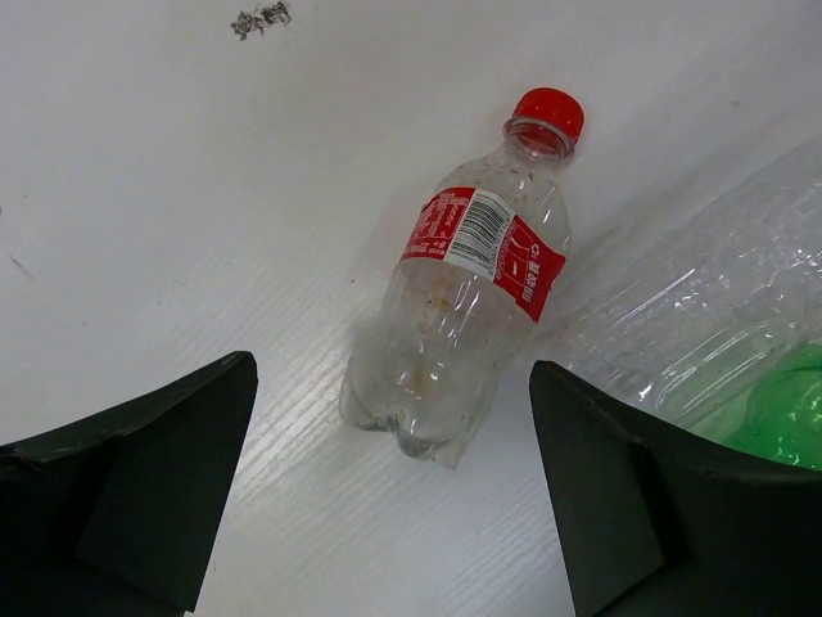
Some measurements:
Looking at the gripper, is the green bottle off to its left or its right?

right

Determine the axial distance between the fingertips and the green bottle.

about 0.3 inches

